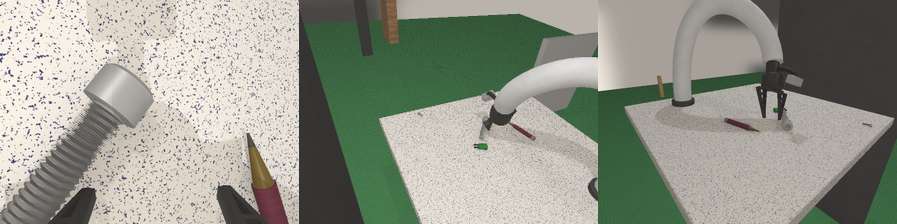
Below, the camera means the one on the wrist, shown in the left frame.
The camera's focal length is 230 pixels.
How far forward must the end effector still travel before its fingertips draw level with the marker? 2.3 cm
With respect to the gripper, is the marker located on the left or on the right? right
quick one: wrist camera frame, up or down for the fingers to point at the marker down
